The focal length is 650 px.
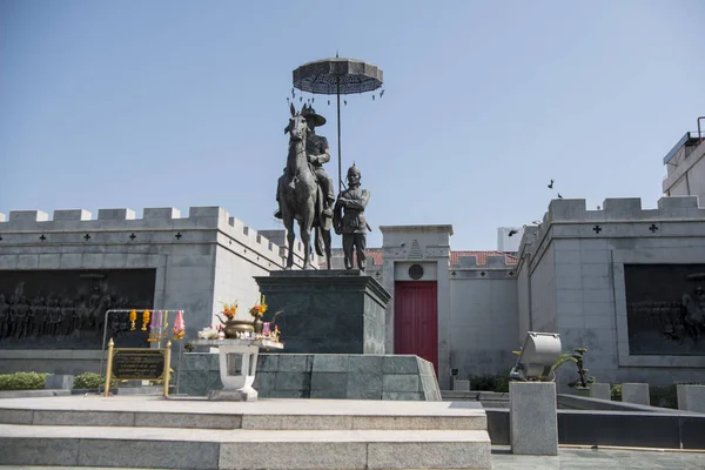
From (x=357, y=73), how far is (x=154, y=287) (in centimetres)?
1142

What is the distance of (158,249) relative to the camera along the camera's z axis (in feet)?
75.9

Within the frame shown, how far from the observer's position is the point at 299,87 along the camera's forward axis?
1742cm

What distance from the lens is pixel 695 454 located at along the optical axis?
29.5 ft

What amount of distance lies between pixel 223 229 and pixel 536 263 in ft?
40.7

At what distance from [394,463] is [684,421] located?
16.3 ft

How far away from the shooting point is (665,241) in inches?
814

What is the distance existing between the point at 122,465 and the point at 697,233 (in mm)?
19260

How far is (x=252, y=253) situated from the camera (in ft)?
86.5

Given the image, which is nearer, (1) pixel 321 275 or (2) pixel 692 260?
(1) pixel 321 275

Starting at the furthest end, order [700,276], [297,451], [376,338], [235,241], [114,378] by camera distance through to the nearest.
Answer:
[235,241] > [700,276] > [376,338] > [114,378] > [297,451]

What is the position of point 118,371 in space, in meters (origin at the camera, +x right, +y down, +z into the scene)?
(-4.34, 2.54, 12.00)

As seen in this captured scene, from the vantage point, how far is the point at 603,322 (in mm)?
20438

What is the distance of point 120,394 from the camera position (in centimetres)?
1495

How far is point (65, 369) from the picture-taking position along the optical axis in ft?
74.6

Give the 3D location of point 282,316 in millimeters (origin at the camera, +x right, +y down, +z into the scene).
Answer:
(-1406, 1643, 13023)

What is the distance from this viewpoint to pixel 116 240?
23375mm

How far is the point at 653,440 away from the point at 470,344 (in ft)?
73.8

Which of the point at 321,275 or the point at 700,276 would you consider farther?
the point at 700,276

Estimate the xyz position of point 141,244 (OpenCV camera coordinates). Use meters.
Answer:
(-7.56, 0.36, 23.20)

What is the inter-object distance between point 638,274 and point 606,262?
106cm

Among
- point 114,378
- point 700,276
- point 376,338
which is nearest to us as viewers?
point 114,378
